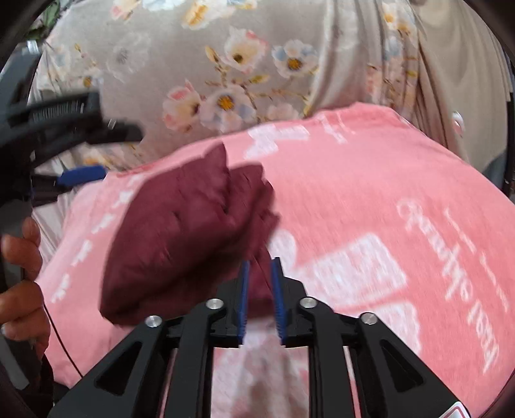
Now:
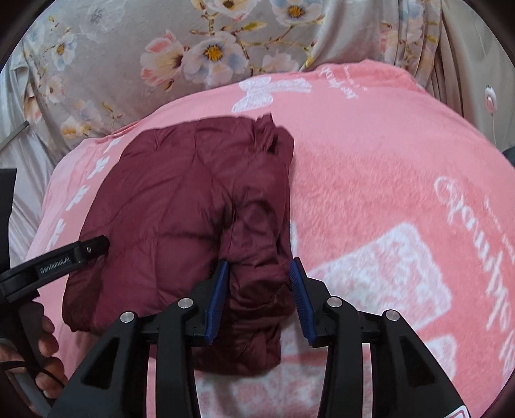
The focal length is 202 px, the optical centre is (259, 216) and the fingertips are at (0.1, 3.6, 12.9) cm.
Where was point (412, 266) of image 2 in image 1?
[374, 260]
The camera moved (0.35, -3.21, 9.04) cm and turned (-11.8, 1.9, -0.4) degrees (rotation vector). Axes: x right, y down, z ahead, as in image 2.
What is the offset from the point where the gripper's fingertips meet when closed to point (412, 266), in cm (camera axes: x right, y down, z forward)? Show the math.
In image 1: (374, 260)
Lens distortion: too large to triangulate
Estimated depth ≈ 12.3 cm
Right of the camera ≈ 12.4 cm
Down from the camera ≈ 4.1 cm
From the fingertips = (right, down, depth) - fingertips = (12.4, 4.1, 12.3) - (0.1, 3.6, 12.9) = (12.3, 0.5, -0.6) cm
Is that point where the fingertips would close? no
